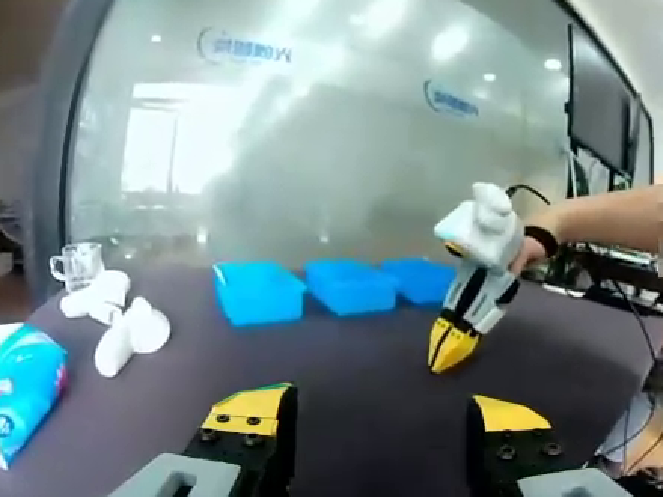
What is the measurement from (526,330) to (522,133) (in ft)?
2.948

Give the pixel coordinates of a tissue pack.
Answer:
[0,389]

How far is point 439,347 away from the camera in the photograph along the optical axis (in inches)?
13.46

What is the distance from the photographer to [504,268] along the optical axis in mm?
296

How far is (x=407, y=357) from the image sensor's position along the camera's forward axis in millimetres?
381

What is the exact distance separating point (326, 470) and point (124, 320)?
0.288 metres

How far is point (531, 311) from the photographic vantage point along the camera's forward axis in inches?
22.54

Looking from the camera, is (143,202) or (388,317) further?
(143,202)

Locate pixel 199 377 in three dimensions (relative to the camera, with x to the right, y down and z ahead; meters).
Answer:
(-0.149, 0.136, 0.309)

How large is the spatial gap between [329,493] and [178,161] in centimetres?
68.6

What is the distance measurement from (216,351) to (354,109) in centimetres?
66.1

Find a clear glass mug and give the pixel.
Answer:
[74,267]

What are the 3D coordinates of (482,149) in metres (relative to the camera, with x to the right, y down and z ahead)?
(0.495, -0.339, 0.951)

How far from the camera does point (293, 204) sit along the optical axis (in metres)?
0.764

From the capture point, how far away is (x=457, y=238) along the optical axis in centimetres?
30.0

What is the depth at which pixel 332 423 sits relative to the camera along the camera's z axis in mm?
249

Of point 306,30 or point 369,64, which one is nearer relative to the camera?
point 306,30

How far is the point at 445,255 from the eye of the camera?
96.4 centimetres

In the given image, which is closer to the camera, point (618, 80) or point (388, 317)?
point (388, 317)
